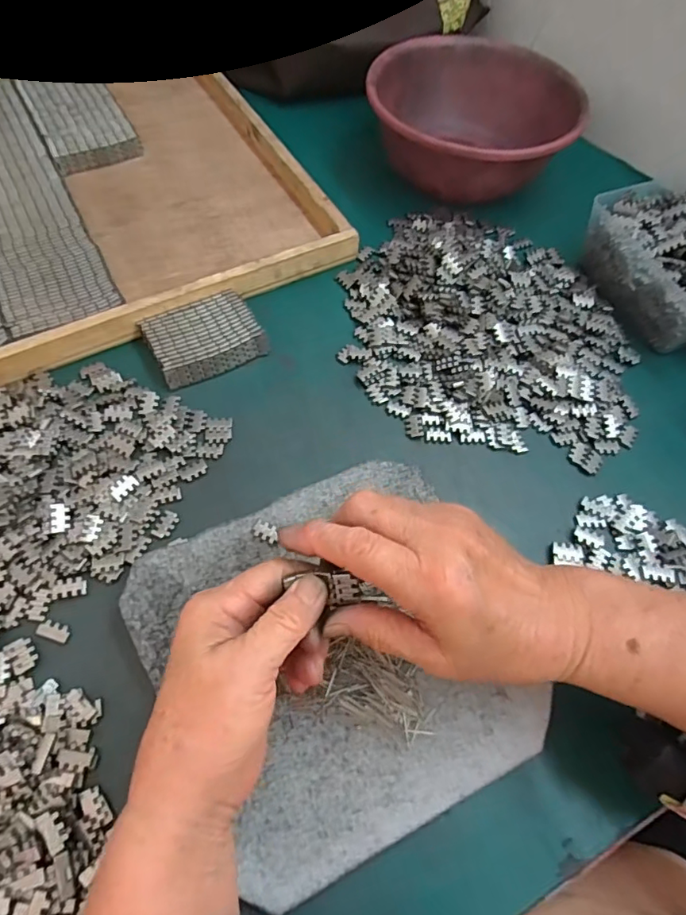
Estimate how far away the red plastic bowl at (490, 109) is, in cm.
54.7
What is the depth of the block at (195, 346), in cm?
43.5
